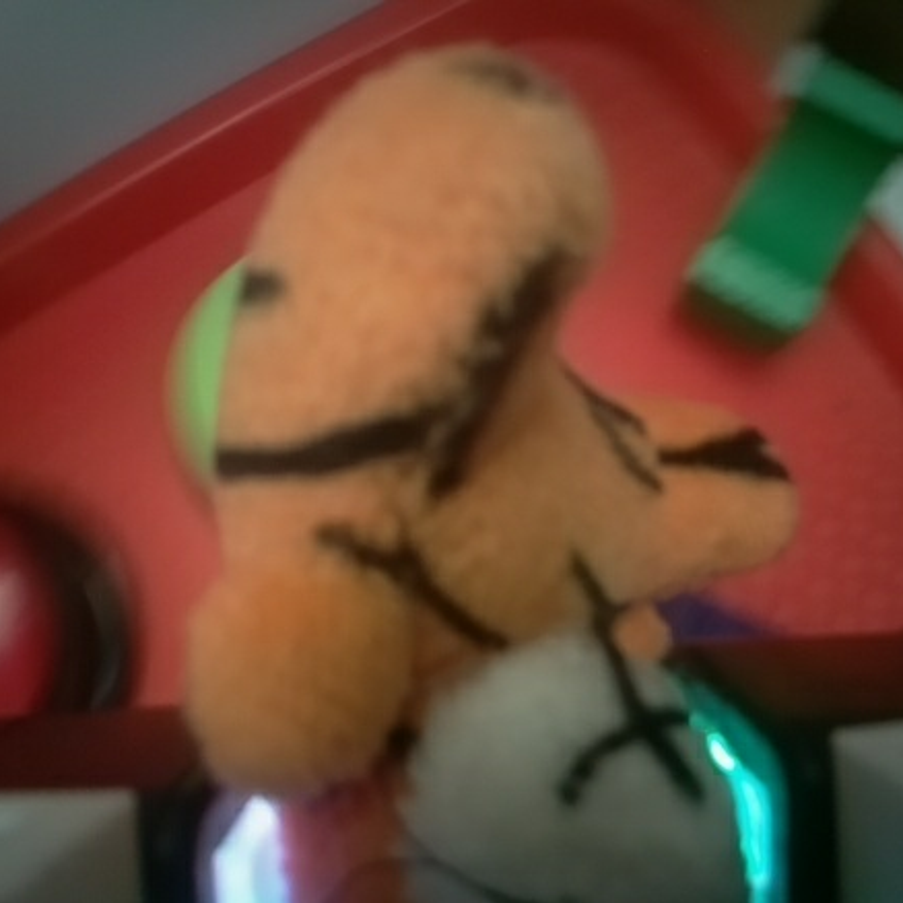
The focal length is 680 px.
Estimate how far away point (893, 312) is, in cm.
18.0
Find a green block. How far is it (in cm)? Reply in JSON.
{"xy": [807, 196], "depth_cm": 16.8}
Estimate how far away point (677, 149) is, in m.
0.199
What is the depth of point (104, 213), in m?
0.179
